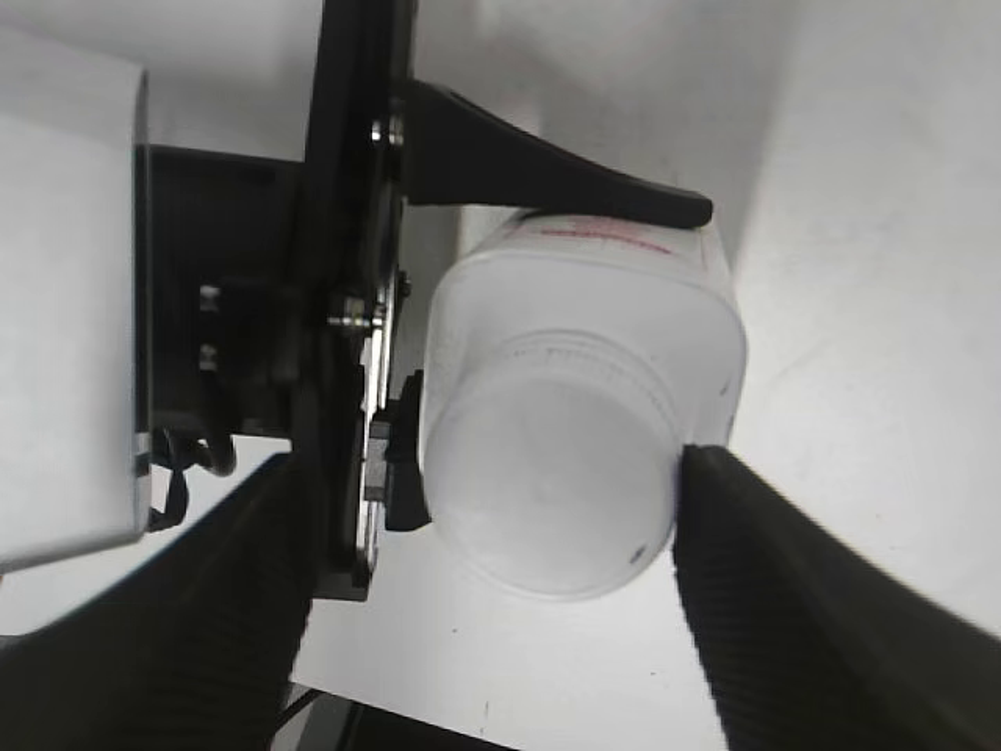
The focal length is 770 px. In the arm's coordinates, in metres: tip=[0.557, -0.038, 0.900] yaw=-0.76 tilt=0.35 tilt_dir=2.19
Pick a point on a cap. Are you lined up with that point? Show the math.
Cap: at (548, 471)
Going straight down, the gripper lands at: (496, 507)
Offset right in the image ≈ 0.007 m
Offset up in the image ≈ 0.007 m
Image right, in the arm's axes = (cos(yaw), sin(yaw)) = (cos(-0.76), sin(-0.76)) = (0.725, -0.689)
Image up, in the arm's axes = (-sin(yaw), cos(yaw)) = (0.689, 0.725)
Move = offset right × image right + offset up × image up = 0.007 × (0.725, -0.689) + 0.007 × (0.689, 0.725) = (0.010, 0.000) m
Target = tip + move = (0.557, -0.038) + (0.010, 0.000) = (0.567, -0.038) m
Length of the move = √(0.010² + 0.000²) = 0.010 m
Lined up (within 0.02 m)? 0.010 < 0.02, so yes
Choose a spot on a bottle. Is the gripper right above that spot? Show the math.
Bottle: at (626, 274)
Going straight down, the gripper lands at: (496, 507)
Offset right in the image ≈ 0.014 m
Offset up in the image ≈ 0.031 m
Image right, in the arm's axes = (cos(yaw), sin(yaw)) = (cos(-0.76), sin(-0.76)) = (0.725, -0.689)
Image up, in the arm's axes = (-sin(yaw), cos(yaw)) = (0.689, 0.725)
Move = offset right × image right + offset up × image up = 0.014 × (0.725, -0.689) + 0.031 × (0.689, 0.725) = (0.032, 0.013) m
Target = tip + move = (0.557, -0.038) + (0.032, 0.013) = (0.589, -0.025) m
Length of the move = √(0.032² + 0.013²) = 0.035 m
Lined up (within 0.02 m)? 0.035 ≥ 0.02, so no
